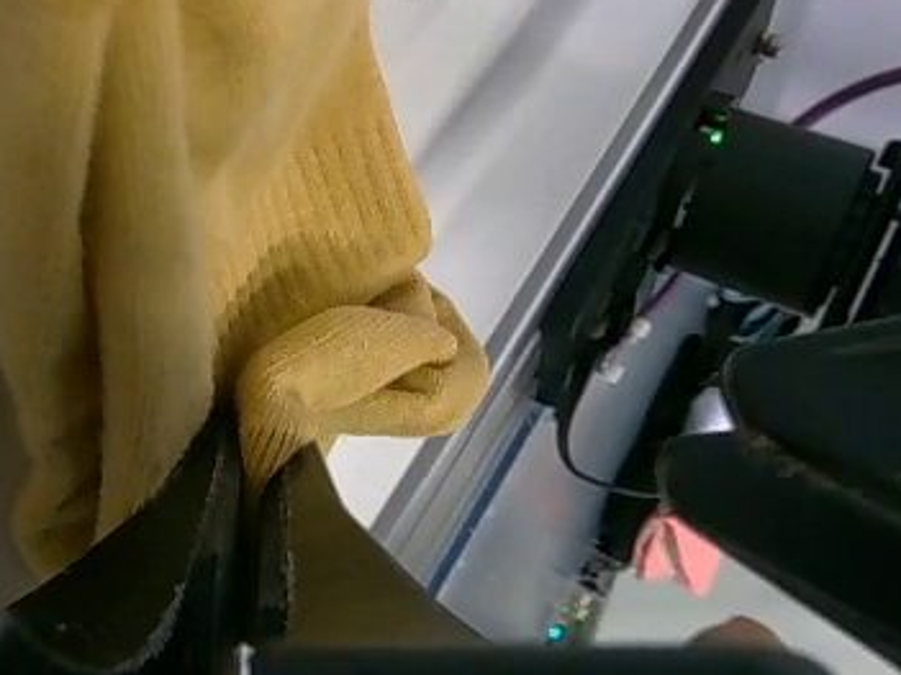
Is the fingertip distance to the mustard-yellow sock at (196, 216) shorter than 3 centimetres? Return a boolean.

False

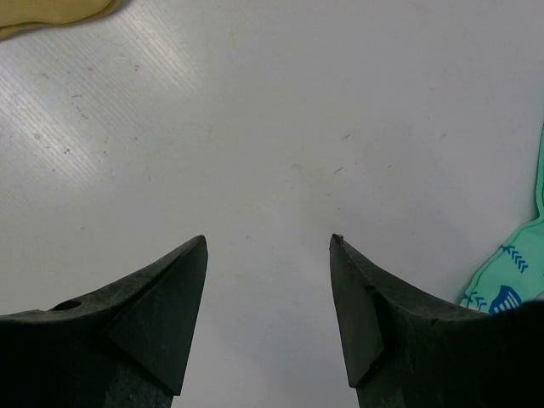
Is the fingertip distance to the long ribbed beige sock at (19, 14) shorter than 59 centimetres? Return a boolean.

True

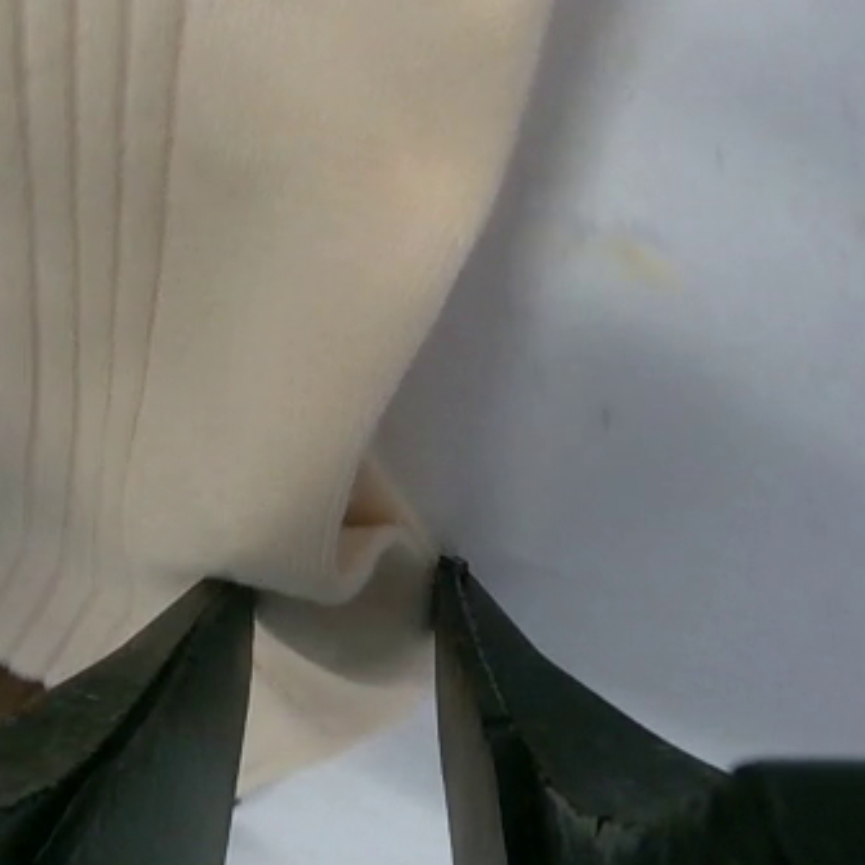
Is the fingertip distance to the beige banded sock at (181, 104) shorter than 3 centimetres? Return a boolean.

False

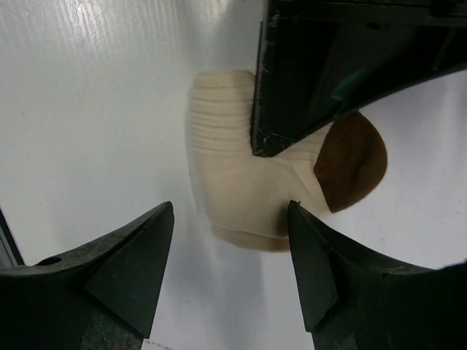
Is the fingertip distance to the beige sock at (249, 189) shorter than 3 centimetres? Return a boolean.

True

